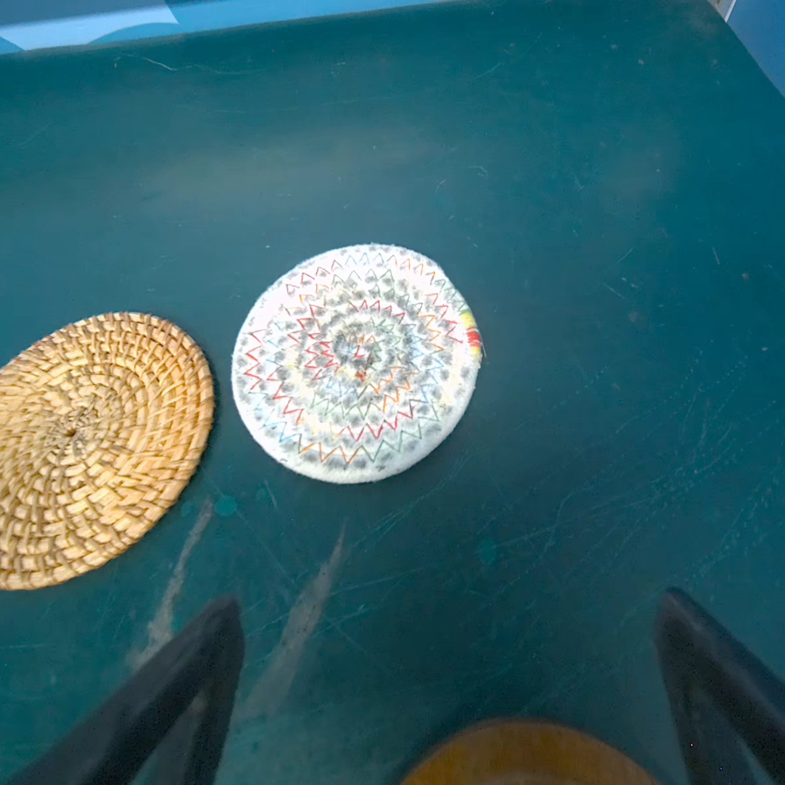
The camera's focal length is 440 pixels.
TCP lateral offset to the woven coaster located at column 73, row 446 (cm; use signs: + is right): -14.3
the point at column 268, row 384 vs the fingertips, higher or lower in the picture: higher
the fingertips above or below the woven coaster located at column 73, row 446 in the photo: below
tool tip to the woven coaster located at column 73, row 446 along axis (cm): 8.3
